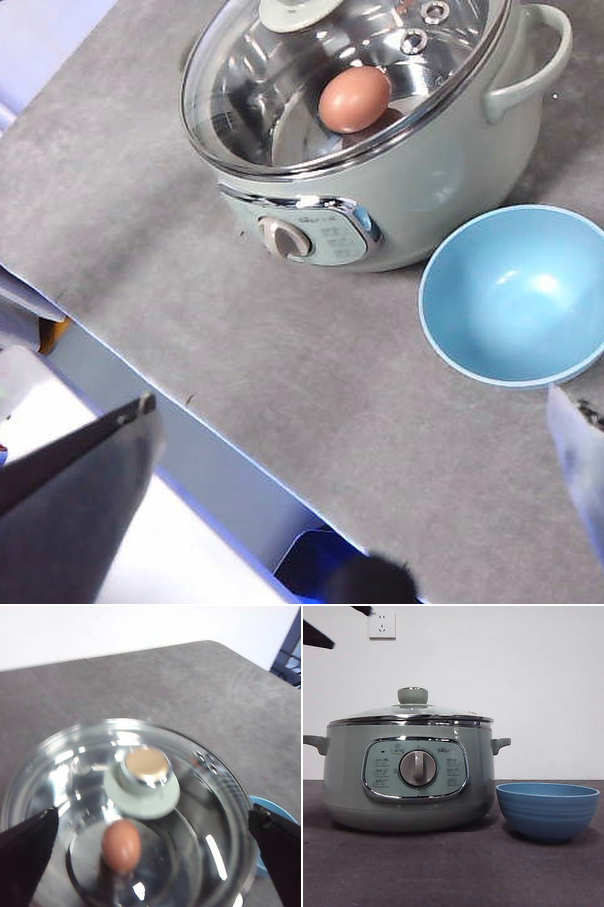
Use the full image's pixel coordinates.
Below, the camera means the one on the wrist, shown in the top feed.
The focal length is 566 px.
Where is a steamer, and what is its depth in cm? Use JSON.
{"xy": [439, 188], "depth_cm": 35.2}
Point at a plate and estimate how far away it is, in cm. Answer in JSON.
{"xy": [578, 250], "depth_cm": 34.4}
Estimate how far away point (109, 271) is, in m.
0.563
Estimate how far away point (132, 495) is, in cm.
11.5
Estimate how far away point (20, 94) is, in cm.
134.0
